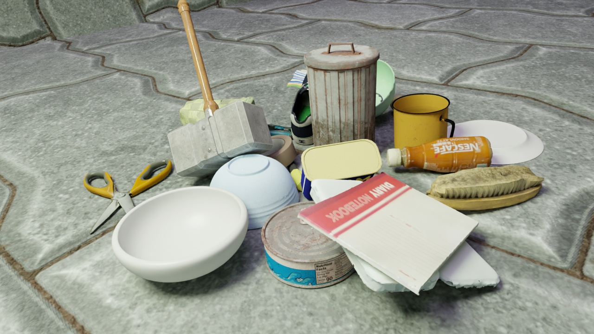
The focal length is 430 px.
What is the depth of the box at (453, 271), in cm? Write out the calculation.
Endpoints: (313, 181), (496, 285)
Real size ≈ 26.8 cm
Size in pixels = sqrt((496 - 313)^2 + (285 - 181)^2) = 210 px
Depth = focal length * real size / size in pixels = 430 * 26.8 / 210 = 54.9 cm
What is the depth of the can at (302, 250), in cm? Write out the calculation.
Endpoints: (277, 211), (323, 287)
Real size ≈ 11.9 cm
Size in pixels = sqrt((323 - 277)^2 + (287 - 211)^2) = 89 px
Depth = focal length * real size / size in pixels = 430 * 11.9 / 89 = 57.5 cm
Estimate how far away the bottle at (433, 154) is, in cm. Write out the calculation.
Endpoints: (387, 162), (492, 150)
Real size ≈ 18.0 cm
Size in pixels = sqrt((492 - 387)^2 + (162 - 150)^2) = 106 px
Depth = focal length * real size / size in pixels = 430 * 18.0 / 106 = 73.0 cm
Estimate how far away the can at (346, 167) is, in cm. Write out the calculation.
Endpoints: (300, 181), (379, 151)
Real size ≈ 13.1 cm
Size in pixels = sqrt((379 - 300)^2 + (181 - 151)^2) = 85 px
Depth = focal length * real size / size in pixels = 430 * 13.1 / 85 = 66.3 cm
